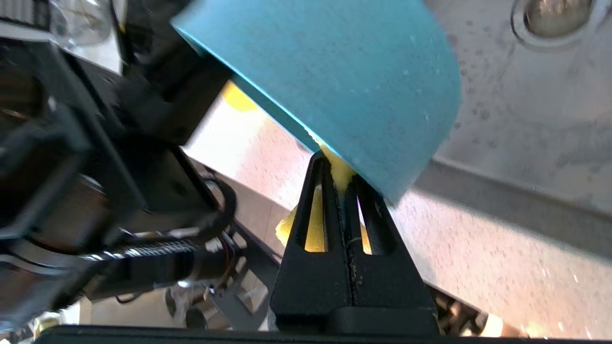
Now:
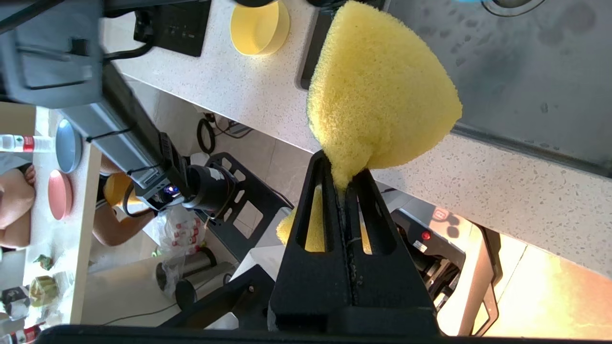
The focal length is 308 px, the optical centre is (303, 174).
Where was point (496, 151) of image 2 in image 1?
[560, 253]
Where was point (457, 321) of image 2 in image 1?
out of view
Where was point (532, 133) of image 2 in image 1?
[586, 190]
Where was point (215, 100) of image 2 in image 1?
[211, 153]
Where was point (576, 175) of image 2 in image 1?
out of view
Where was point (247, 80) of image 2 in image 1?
[243, 134]
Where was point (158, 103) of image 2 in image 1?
hidden
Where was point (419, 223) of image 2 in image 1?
hidden
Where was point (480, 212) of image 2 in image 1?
[539, 325]
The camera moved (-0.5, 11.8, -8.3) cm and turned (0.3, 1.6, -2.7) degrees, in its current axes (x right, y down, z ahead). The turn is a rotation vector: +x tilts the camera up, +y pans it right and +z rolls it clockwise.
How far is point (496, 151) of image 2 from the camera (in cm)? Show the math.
Same point in image 1: (560, 253)
Lens distortion: too large to triangulate
Depth: about 38.0 cm
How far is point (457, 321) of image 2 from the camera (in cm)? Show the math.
Same point in image 1: out of view, so can't triangulate
Depth: about 96.8 cm
